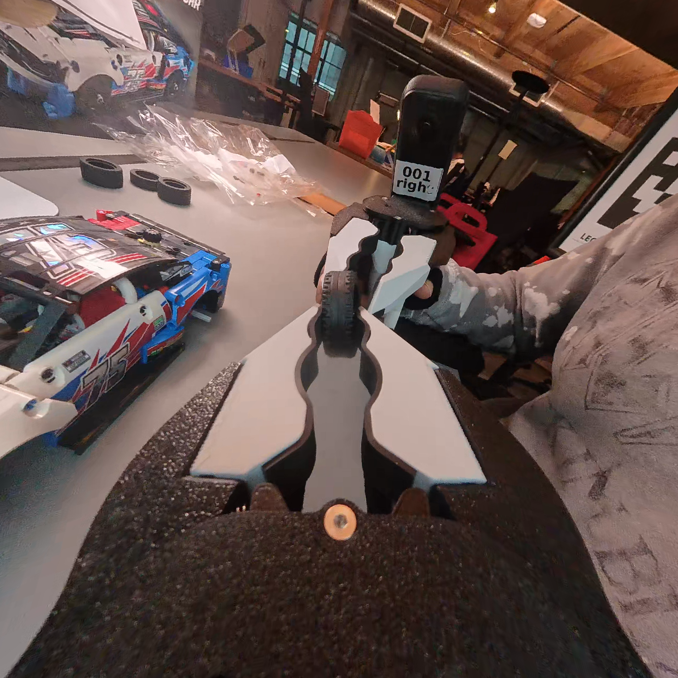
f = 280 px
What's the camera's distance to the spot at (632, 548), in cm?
Estimated at 14.6 centimeters.
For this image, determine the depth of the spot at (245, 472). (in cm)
Depth: 6.4 centimeters.
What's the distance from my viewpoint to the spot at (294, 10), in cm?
Around 446.6 centimeters.
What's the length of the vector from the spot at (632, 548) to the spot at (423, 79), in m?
Roughly 0.303 meters.
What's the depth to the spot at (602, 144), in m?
Approximately 4.891 meters.
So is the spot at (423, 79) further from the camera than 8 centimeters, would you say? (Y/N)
Y
